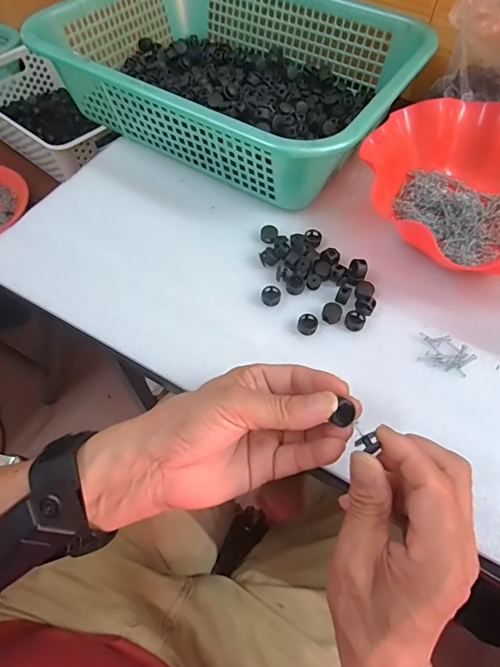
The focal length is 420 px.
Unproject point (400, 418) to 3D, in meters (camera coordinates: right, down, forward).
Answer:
(0.119, 0.067, 0.334)

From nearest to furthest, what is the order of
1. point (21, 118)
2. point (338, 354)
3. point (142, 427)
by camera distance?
1. point (142, 427)
2. point (338, 354)
3. point (21, 118)

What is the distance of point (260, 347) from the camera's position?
364mm

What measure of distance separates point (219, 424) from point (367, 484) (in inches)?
3.51

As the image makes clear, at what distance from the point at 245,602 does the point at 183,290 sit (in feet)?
1.022

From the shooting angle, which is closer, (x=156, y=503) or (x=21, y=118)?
(x=156, y=503)

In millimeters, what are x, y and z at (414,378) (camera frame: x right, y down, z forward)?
(136, 37, 348)

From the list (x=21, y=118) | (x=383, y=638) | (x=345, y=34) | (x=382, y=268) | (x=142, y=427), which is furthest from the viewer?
(x=21, y=118)

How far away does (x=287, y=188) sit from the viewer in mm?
411

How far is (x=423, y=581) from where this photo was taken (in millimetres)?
203

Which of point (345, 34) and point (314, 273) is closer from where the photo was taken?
point (314, 273)

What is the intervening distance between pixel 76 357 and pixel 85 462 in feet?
2.550

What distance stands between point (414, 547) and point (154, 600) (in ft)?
0.953

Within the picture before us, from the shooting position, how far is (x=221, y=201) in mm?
443

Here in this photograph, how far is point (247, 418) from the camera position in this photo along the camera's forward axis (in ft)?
0.831

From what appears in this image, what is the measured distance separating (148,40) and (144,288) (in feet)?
1.277

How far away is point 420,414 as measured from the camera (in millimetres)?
333

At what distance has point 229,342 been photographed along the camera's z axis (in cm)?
36.4

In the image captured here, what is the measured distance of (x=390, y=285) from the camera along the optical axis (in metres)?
0.392

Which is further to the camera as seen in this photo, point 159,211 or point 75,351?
point 75,351

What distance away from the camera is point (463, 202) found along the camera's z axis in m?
0.412

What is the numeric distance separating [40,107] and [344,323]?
0.684 metres

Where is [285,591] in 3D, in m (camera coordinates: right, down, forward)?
(0.036, 0.258, 0.438)
